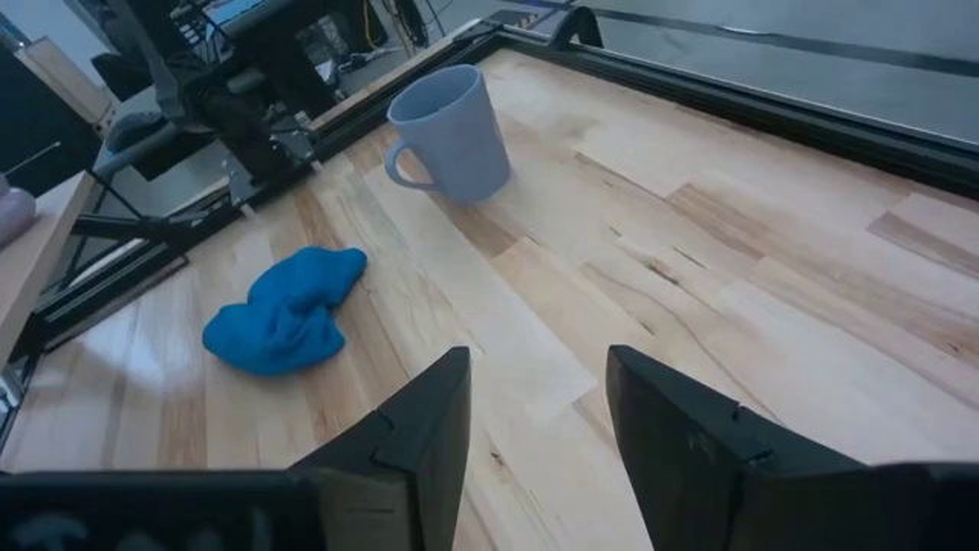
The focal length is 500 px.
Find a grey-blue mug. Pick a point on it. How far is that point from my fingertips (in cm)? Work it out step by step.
Where the fingertips would meet: pixel (539, 362), depth ≈ 10.9 cm
Grey-blue mug: pixel (464, 123), depth ≈ 40.8 cm
Ahead = object depth − fingertip depth = 40.8 − 10.9 = 29.9 cm
Right of the fingertips ≈ -3.3 cm
Down from the fingertips ≈ -14.6 cm
Straight-line distance = √(ahead² + right² + down²) = √(29.9² + (-3.3)² + (-14.6)²) = 33.4 cm
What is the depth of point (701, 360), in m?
0.28
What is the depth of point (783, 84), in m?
1.84
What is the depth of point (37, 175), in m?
0.53
